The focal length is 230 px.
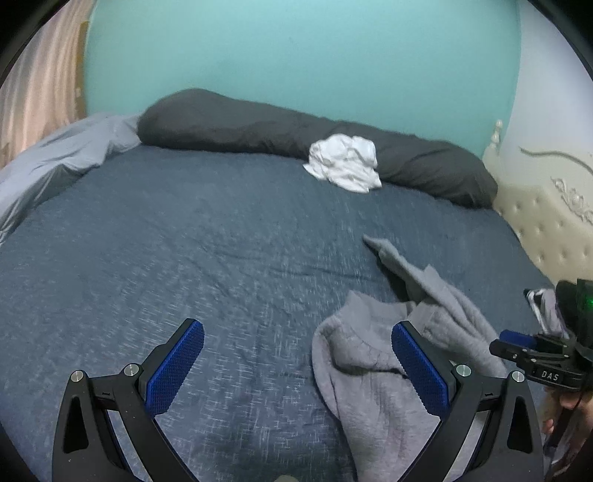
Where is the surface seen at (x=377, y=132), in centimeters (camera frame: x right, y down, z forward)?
(36.0, -54.6, 88.9)

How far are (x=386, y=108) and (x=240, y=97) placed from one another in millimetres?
740

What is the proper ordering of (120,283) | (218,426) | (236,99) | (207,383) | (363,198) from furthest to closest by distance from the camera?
1. (236,99)
2. (363,198)
3. (120,283)
4. (207,383)
5. (218,426)

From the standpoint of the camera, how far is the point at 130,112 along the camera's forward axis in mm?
896

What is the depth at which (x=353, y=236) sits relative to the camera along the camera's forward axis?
1.749ft

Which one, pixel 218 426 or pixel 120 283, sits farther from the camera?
pixel 120 283

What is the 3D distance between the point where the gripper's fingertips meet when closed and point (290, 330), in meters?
0.197

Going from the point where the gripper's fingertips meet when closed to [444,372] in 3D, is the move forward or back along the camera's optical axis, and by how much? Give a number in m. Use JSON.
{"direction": "back", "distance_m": 0.067}

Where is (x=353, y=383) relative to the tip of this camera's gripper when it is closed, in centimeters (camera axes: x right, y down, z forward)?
(6.7, 12.3, 10.7)

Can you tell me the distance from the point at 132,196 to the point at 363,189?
0.744 m

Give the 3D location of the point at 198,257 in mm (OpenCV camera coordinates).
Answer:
(-177, 9, 381)

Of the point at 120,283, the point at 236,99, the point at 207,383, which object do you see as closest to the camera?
the point at 207,383

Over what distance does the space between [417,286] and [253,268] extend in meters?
0.293

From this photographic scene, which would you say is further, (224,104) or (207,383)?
(224,104)

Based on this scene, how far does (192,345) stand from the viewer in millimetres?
95

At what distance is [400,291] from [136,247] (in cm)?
52.4

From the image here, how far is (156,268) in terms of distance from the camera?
0.339m

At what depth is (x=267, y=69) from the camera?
0.841 meters

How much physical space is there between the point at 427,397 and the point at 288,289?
309mm

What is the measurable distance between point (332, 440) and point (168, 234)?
0.452 meters

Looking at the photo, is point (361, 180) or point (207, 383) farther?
point (361, 180)

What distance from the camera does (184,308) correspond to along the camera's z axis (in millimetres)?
297

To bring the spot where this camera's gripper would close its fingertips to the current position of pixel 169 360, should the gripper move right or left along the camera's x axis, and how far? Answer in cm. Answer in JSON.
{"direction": "left", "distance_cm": 5.0}

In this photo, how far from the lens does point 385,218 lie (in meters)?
0.651

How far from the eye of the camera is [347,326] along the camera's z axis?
25.3cm

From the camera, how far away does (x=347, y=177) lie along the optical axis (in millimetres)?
767

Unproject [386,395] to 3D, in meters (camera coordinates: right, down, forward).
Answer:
(0.107, 0.171, 0.220)
